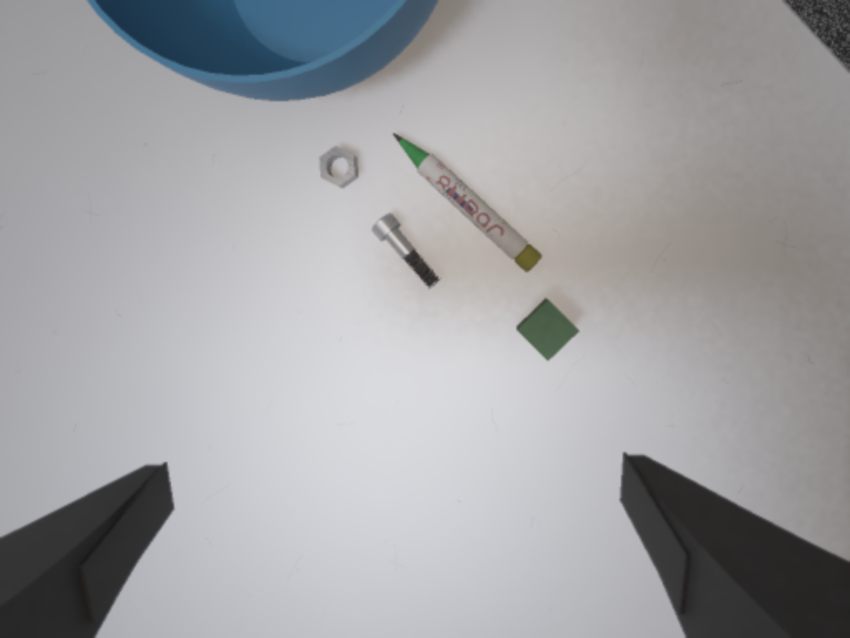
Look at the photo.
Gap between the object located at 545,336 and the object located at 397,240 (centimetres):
4.1
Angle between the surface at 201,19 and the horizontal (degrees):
55
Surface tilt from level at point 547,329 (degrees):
0
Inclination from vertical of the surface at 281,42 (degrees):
90
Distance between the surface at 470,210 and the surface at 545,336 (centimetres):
6.4
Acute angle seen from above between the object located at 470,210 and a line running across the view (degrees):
43
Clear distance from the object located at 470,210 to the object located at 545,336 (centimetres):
1.4
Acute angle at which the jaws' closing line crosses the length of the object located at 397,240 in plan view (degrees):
50
